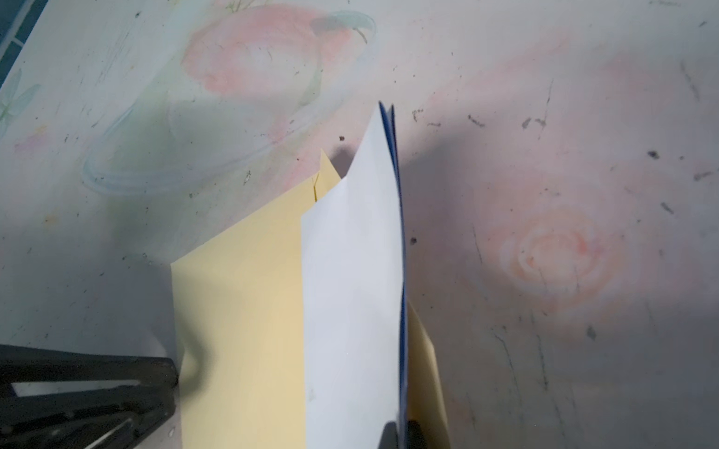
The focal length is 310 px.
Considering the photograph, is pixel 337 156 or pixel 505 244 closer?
pixel 505 244

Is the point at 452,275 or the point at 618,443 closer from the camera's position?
the point at 618,443

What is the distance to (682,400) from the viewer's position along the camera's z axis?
7.9 centimetres

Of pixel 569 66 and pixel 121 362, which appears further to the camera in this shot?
pixel 121 362

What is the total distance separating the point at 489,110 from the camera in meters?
0.145

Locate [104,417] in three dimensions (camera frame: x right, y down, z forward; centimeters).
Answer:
(-10.2, 7.4, 13.4)

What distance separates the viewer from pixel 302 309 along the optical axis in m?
0.147

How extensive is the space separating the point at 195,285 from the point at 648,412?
0.214 m

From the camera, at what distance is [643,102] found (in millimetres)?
115

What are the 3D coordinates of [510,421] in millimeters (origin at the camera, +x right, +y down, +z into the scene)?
(53, 64, 98)

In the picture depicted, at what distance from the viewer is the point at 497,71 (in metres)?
0.150

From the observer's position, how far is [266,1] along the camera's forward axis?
266 millimetres

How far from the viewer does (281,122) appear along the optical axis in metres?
0.209

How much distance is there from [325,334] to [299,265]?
3.7 cm

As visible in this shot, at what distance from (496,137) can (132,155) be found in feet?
0.904

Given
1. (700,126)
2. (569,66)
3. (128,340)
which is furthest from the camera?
(128,340)

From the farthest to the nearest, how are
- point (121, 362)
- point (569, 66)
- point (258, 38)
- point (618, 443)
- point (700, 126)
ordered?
point (258, 38) > point (121, 362) > point (569, 66) > point (700, 126) > point (618, 443)

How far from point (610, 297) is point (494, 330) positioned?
4.1 cm

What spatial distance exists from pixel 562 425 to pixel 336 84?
0.192 meters

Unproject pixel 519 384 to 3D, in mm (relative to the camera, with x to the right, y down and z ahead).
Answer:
(57, 53, 101)

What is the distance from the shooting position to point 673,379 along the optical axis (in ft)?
0.268

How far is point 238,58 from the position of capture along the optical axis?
25.6 cm

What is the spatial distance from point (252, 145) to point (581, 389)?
0.209 meters
